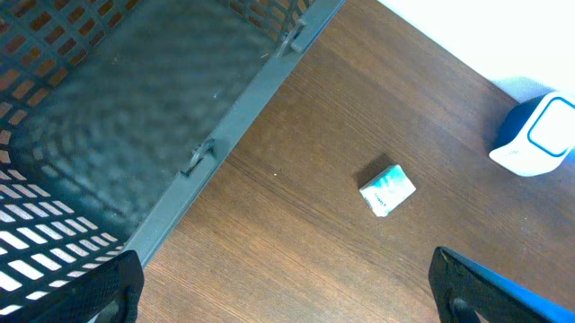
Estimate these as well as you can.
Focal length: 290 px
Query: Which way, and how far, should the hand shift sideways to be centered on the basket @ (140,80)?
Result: 0.217 m to the left
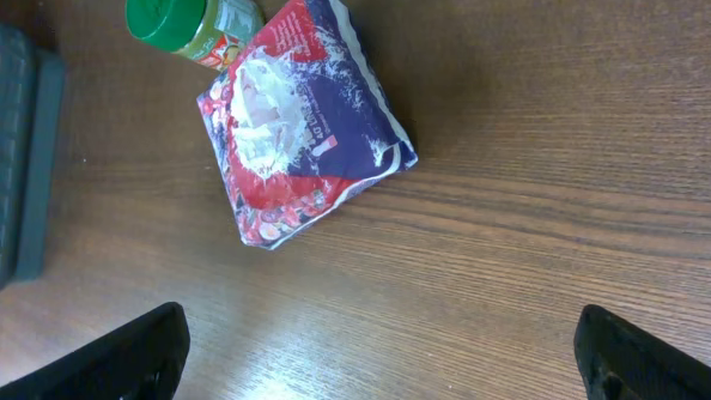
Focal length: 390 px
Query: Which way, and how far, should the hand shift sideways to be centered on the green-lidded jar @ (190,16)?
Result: 0.134 m to the left
